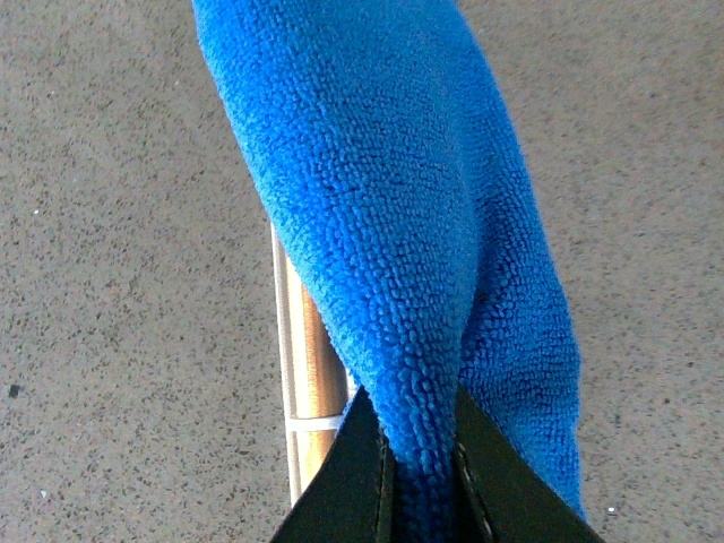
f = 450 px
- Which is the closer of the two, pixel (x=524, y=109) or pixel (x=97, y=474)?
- Should be pixel (x=97, y=474).
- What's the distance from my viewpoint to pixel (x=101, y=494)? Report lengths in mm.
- About 238 millimetres.
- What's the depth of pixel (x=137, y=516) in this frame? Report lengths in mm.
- Approximately 234 millimetres.
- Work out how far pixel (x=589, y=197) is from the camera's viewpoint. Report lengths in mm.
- Maybe 265 millimetres.
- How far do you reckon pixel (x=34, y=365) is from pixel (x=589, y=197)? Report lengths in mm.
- Best guess: 337 millimetres.
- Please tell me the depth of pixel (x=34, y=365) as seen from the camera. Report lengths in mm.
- It's roughly 257 millimetres from the lens.
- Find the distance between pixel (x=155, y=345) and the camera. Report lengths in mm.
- Its depth is about 255 millimetres.
